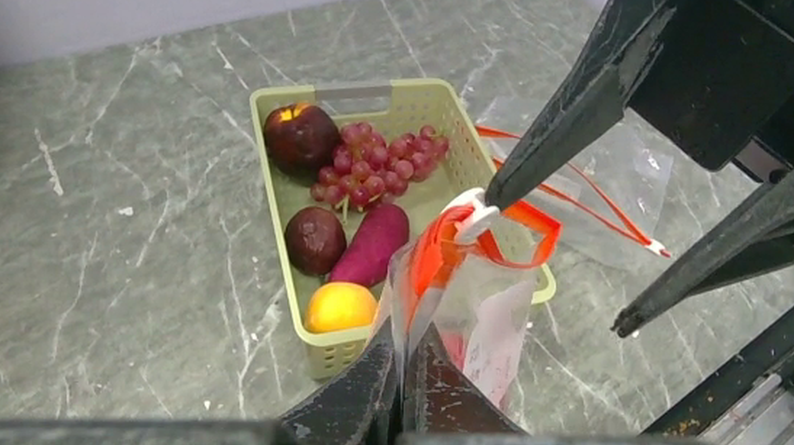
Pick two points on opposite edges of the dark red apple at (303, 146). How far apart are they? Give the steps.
Real size ≈ 7.0 cm
Edge pixels: (293, 104), (311, 176)
Size in pixels = √((311 − 293)² + (176 − 104)²) = 74 px
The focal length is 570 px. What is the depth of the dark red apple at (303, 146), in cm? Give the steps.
Depth = focal length × real size / size in pixels = 570 × 7.0 / 74 = 53.9 cm
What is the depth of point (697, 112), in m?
0.186
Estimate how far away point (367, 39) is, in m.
0.781
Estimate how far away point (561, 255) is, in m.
0.594
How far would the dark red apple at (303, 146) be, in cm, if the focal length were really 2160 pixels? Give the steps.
Depth = focal length × real size / size in pixels = 2160 × 7.0 / 74 = 204.3 cm
